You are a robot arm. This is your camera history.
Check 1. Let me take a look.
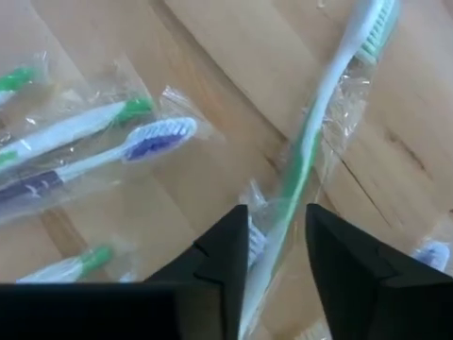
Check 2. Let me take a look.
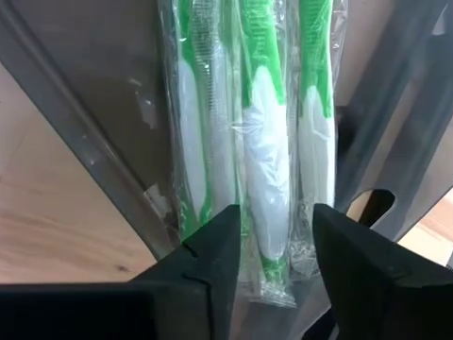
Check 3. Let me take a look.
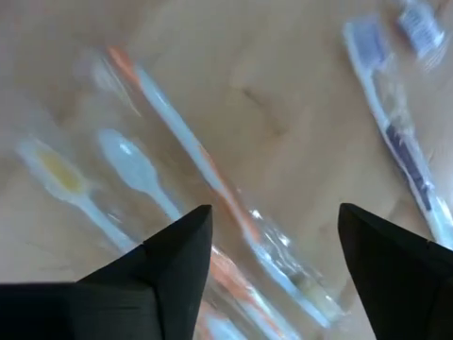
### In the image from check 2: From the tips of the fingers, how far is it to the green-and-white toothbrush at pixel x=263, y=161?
The green-and-white toothbrush at pixel x=263, y=161 is 2.5 cm away.

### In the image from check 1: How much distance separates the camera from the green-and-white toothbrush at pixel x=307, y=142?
Somewhere near 12.4 cm.

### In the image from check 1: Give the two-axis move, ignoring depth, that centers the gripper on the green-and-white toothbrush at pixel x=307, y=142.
Needs 1.1 cm to the right and 2.2 cm up to point at the green-and-white toothbrush at pixel x=307, y=142.

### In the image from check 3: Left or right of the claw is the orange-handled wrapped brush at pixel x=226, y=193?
Left!

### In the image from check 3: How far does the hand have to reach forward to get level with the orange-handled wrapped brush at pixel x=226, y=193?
5.1 cm in the pointing direction.

